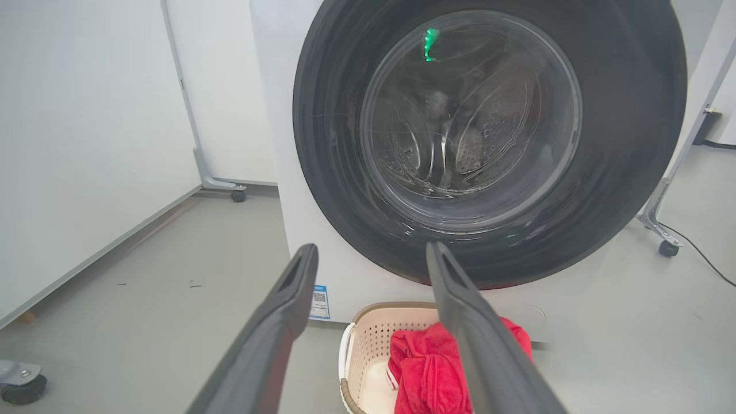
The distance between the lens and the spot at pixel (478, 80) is 0.37m.
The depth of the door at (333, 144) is 0.40m.
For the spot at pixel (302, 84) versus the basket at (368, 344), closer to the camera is the spot at pixel (302, 84).
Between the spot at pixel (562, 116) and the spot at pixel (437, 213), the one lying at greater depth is the spot at pixel (437, 213).
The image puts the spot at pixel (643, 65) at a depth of 0.27m.
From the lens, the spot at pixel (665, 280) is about 0.77m away.
